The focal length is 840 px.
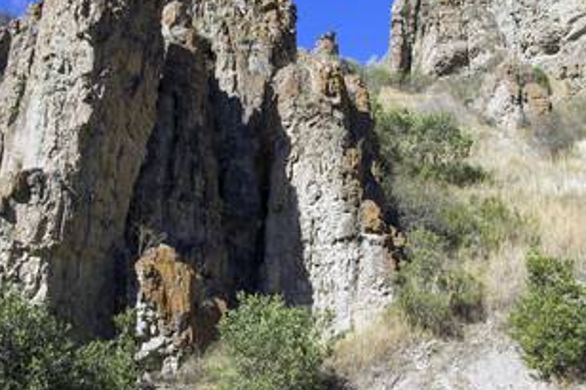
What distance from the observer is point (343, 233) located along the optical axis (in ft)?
49.4

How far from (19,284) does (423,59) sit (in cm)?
2950

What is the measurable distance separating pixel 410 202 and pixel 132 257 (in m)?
6.00

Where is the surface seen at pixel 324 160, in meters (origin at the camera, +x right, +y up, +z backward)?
(0.58, 0.64, -15.69)

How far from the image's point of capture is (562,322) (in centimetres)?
1221

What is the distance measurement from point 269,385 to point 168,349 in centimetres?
212

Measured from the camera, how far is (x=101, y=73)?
45.3 feet

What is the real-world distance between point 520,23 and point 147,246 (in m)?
27.2

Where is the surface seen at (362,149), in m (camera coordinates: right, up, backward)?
(1.40, 0.93, -17.03)

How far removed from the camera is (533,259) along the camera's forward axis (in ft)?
43.8

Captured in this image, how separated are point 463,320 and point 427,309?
2.30 feet

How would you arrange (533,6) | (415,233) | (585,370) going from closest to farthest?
(585,370)
(415,233)
(533,6)

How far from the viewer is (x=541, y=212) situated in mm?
17740

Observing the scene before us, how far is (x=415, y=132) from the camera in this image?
2224 cm

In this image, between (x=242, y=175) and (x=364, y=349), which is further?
(x=242, y=175)

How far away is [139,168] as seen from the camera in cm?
1461

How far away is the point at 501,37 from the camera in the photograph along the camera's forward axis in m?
37.4

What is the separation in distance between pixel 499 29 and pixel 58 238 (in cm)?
2937

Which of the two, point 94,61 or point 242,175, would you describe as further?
point 242,175

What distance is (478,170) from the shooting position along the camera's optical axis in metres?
22.1

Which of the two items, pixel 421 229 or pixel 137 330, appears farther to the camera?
pixel 421 229

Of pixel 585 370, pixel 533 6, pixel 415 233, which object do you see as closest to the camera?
pixel 585 370

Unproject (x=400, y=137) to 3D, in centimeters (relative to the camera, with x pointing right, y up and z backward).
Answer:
(282, 150, -2206)
